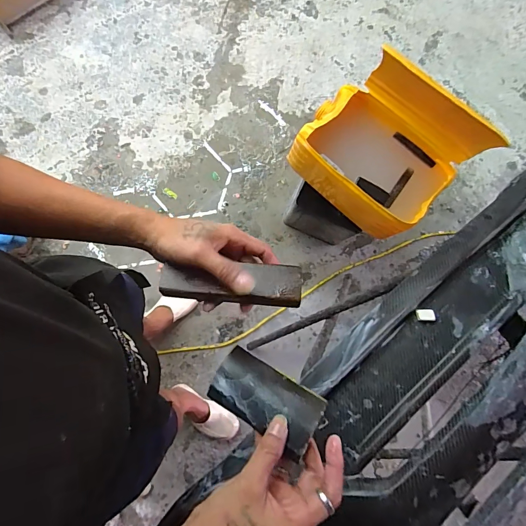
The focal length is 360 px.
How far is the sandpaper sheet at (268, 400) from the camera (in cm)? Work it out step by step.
Endpoints: (215, 372), (313, 433)
Physical size ≈ 12.1 cm
Size in pixels = √((313 − 215)² + (433 − 372)²) = 115 px
Depth = focal length × physical size / size in pixels = 360 × 12.1 / 115 = 37.9 cm
